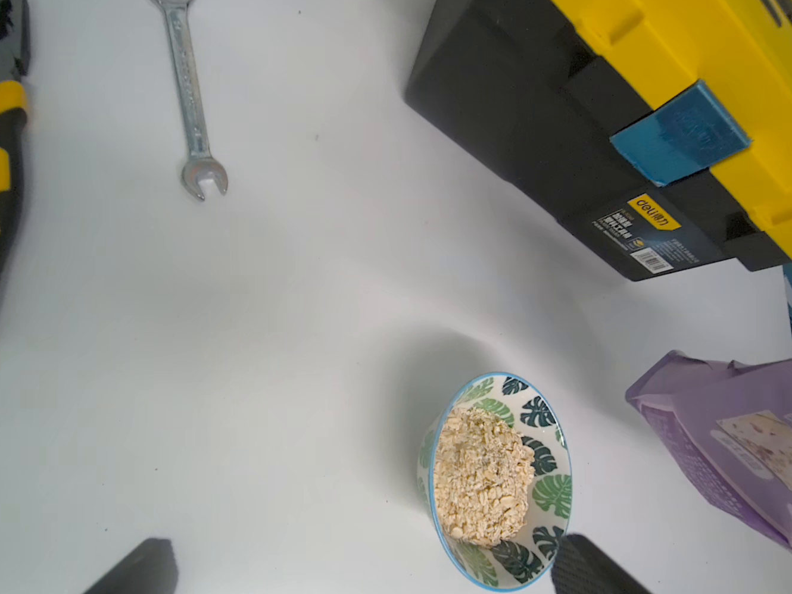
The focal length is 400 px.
Q: How far do the arm's fingertips sit from the breakfast bowl at (549, 497)?
A: ~0.227 m
Q: Would a move to the left bring the gripper in line with the oats at (480, 477)?
A: Nope
Q: How far forward of the tool tip is the oats at (480, 477), along the tool axis?
A: ~0.129 m
